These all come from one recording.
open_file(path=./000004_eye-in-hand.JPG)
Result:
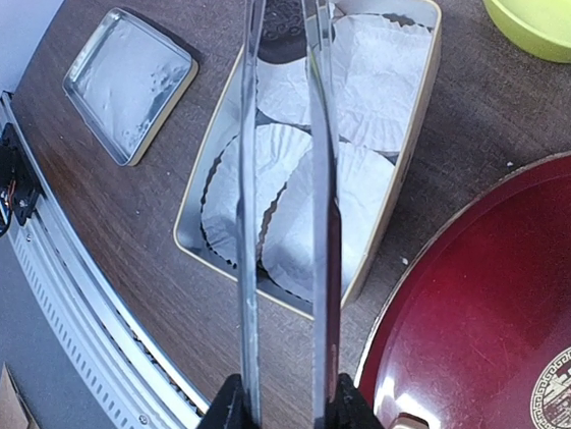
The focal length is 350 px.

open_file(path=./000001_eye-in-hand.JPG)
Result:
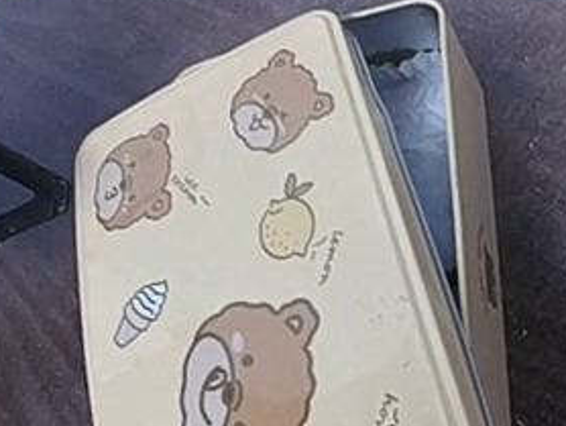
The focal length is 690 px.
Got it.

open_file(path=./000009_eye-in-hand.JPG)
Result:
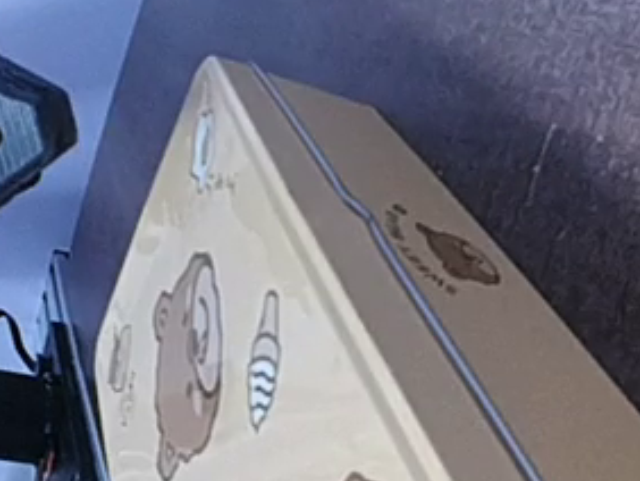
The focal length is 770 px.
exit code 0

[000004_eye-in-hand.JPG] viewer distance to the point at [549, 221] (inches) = 6.5
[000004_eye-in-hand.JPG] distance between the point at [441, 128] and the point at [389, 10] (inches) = 3.3
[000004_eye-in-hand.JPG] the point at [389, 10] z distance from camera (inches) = 7.3
